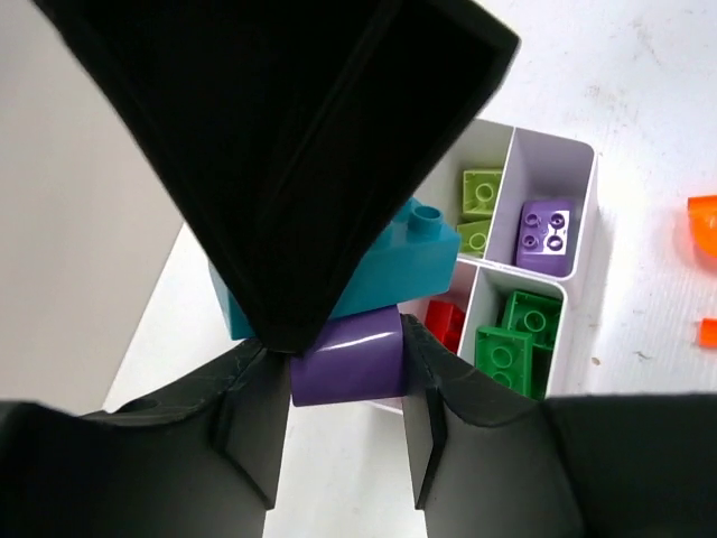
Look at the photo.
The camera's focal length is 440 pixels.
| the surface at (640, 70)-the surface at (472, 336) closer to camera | the surface at (472, 336) |
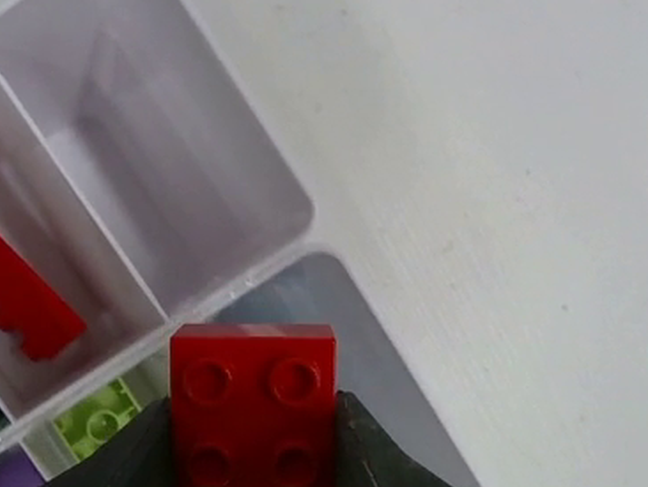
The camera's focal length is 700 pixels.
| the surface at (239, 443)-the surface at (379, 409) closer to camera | the surface at (239, 443) |
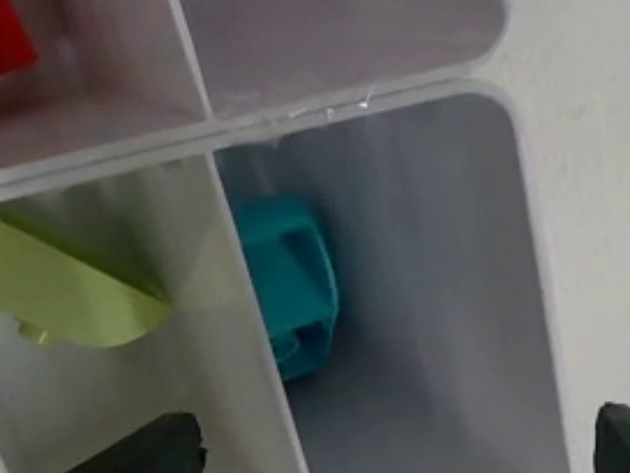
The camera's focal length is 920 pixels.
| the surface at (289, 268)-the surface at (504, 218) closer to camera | the surface at (504, 218) |
